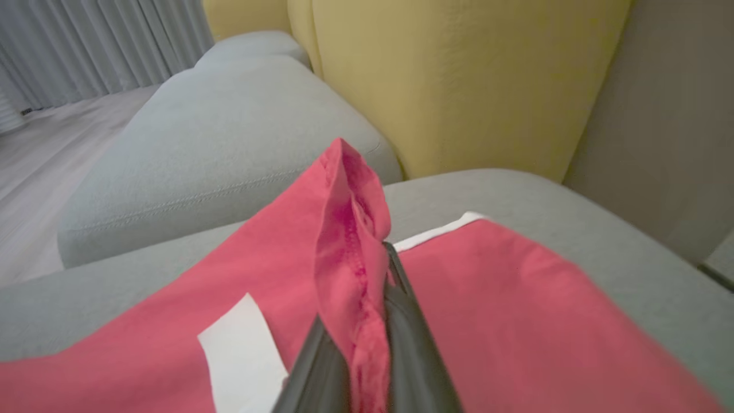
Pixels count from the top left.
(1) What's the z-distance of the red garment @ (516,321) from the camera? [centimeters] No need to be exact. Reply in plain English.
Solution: The camera sees the red garment @ (516,321) at a depth of 14 cm.
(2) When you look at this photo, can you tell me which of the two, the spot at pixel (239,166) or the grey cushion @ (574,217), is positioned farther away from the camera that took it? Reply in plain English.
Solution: In this photo, of the spot at pixel (239,166) and the grey cushion @ (574,217), the more distant one is the spot at pixel (239,166).
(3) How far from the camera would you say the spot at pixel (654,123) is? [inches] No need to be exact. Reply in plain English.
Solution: In this image, the depth of the spot at pixel (654,123) is roughly 15 in.
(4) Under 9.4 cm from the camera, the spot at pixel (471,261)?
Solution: no
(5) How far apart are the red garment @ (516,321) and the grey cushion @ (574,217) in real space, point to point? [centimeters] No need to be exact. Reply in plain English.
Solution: The Euclidean distance from the red garment @ (516,321) to the grey cushion @ (574,217) measures 19 cm.
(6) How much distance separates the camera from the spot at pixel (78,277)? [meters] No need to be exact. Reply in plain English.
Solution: The distance between the lens and the spot at pixel (78,277) is 0.25 m.
